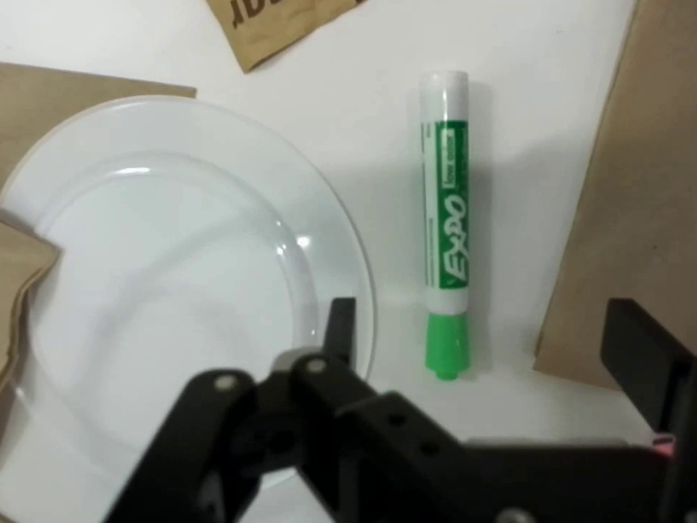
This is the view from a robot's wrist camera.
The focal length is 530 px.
Input: Along the viewing direction, how far away is the marker at (446, 218) (centimeters)? Tell me briefly.
Output: Approximately 20.0 cm.
Input: Where along the depth axis is the point at (527, 198), counting from the camera (centimeters)? Tell me briefly.
Output: Around 20.6 cm.
Input: From where this photo was taken, how far away is the point at (560, 158) (centimeters)? Tell me briefly.
Output: It's about 20.1 cm away.
Input: Now determine: the point at (165, 266) or the point at (17, 478), which is farther from the camera? Tell me briefly.
Output: I'd go with the point at (17, 478).
Input: Which lies at a shorter distance from the camera: the point at (443, 386) or the point at (56, 382)? Tell me briefly.
Output: Pretty sure it's the point at (443, 386).
Input: What's the distance between the point at (56, 382) and the marker at (446, 218) (centimeters)? Tell me briefly.
Output: About 19.7 cm.
Input: Tell me how far into the scene the point at (117, 160) sits, measured from the camera. I need it in centimeters. Tell me briefly.
Output: 23.6 cm, roughly.
Input: distance the point at (165, 266) and the point at (527, 198)
I need it in centimeters. Tell me briefly.
Output: Around 15.5 cm.
